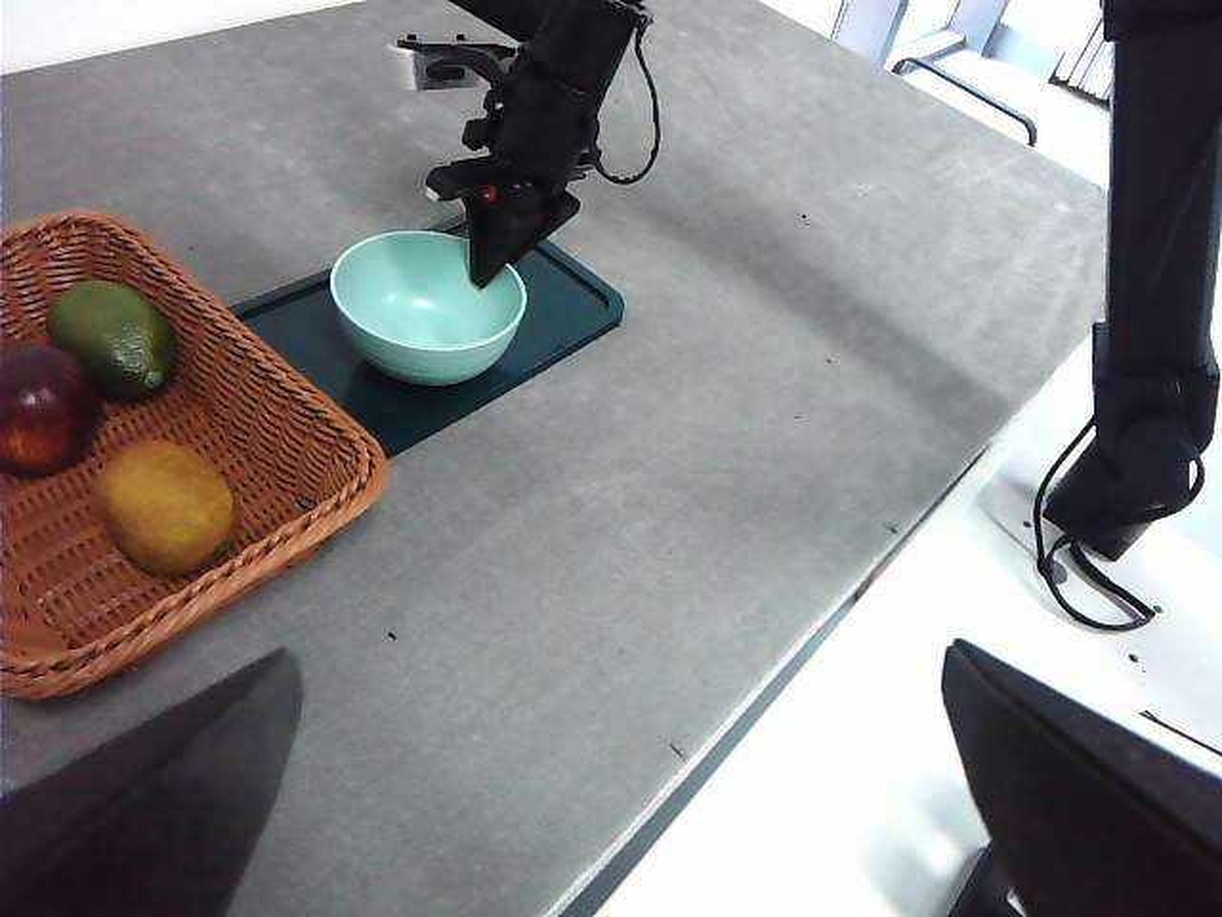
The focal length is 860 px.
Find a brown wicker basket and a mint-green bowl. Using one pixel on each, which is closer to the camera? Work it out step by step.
Brown wicker basket: at (83, 612), depth ≈ 42.4 cm
Mint-green bowl: at (417, 319), depth ≈ 59.9 cm
Comparison: 42.4 < 59.9
Closer: brown wicker basket
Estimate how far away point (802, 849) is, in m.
0.419
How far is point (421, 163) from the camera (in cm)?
74.9
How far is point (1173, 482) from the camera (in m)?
0.520
